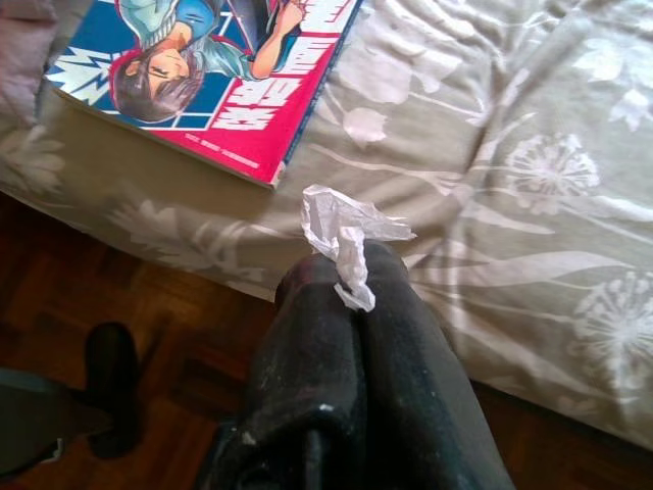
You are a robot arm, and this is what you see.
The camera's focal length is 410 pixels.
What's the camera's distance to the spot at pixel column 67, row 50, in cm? Somewhere near 25.4 cm.
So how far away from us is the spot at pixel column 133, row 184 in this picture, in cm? 30.3 cm, roughly.
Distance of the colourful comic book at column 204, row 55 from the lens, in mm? The colourful comic book at column 204, row 55 sits about 268 mm away.
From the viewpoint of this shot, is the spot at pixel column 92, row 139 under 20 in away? Yes.
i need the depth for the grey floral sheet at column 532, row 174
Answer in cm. About 29.0 cm from the camera.
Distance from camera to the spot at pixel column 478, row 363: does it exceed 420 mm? No.
